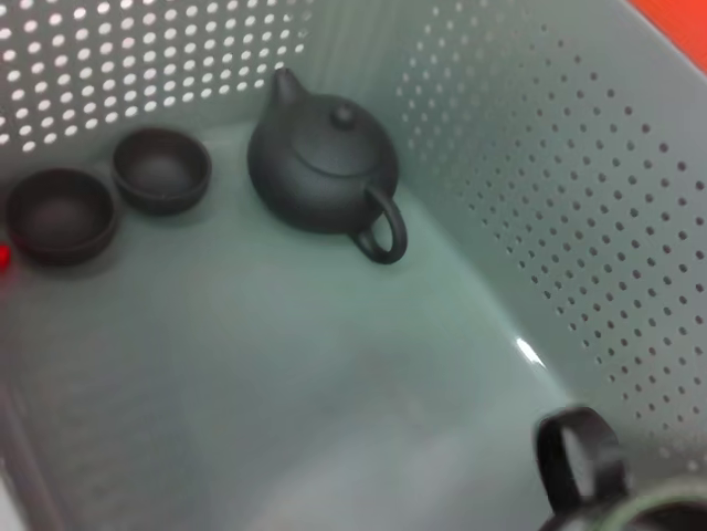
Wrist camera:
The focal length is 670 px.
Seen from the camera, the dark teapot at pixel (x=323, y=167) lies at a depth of 33.0 cm.
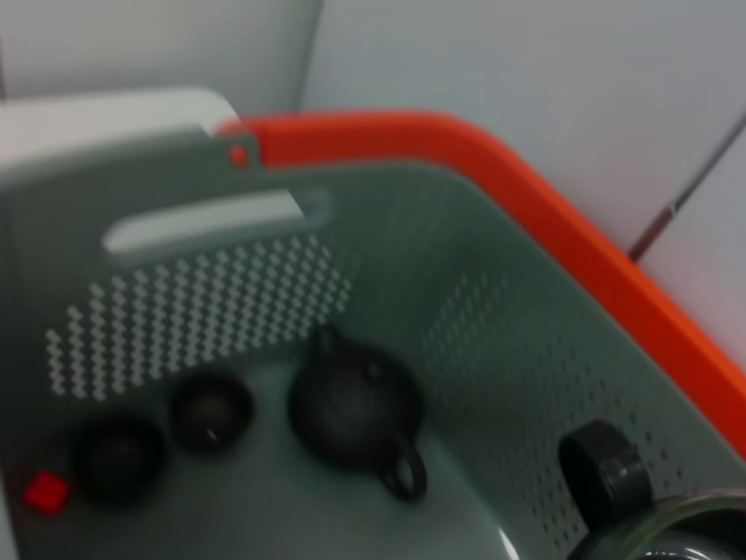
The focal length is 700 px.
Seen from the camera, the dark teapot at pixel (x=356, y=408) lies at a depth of 39.2 cm.
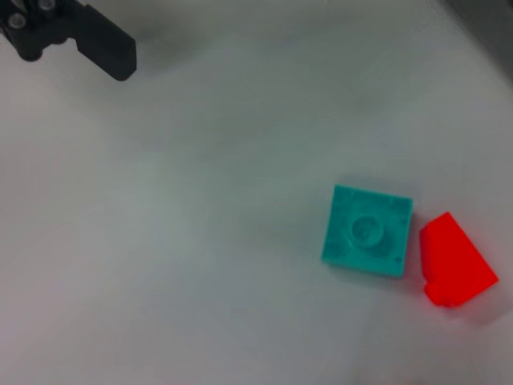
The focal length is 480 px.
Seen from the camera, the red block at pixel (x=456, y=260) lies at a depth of 19.0 cm.
